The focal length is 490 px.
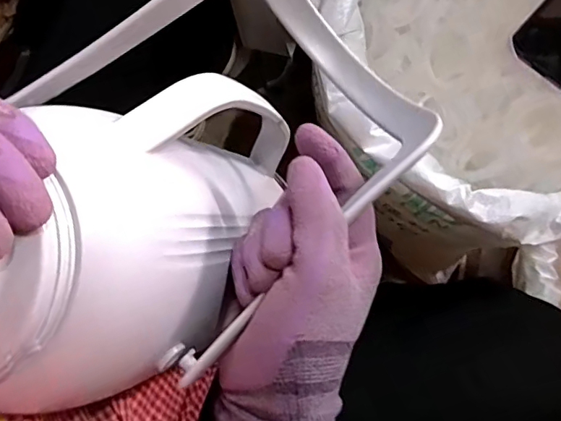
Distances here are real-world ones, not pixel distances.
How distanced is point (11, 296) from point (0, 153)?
0.053 metres

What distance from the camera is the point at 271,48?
0.828 m

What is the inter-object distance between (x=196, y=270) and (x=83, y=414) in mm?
142

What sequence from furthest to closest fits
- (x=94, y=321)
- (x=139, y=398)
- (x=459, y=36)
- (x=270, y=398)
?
(x=459, y=36), (x=139, y=398), (x=270, y=398), (x=94, y=321)

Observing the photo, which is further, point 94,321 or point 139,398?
point 139,398

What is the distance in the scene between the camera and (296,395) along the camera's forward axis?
22.6 centimetres

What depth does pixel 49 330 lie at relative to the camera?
19.1cm

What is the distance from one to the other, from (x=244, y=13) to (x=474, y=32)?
1.285 feet

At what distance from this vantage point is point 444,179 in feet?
1.452

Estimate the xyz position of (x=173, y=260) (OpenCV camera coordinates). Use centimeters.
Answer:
(-4.9, 2.2, 22.5)

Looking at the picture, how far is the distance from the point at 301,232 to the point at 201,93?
0.298ft

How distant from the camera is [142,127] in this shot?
0.235 m

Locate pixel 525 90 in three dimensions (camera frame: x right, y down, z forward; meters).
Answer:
(0.239, -0.118, 0.473)

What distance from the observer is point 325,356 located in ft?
0.741

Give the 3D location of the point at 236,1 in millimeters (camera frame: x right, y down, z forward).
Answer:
(-69, -328, 728)

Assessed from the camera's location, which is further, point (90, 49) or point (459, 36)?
point (459, 36)

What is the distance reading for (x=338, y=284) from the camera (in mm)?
224

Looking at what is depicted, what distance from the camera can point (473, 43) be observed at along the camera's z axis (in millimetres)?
489

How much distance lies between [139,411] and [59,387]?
18.0 cm

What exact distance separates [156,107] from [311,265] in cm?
11.0

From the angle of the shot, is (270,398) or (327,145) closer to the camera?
(270,398)

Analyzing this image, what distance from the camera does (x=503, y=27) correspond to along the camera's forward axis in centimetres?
48.3

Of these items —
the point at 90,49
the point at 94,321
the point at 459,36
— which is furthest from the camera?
the point at 459,36
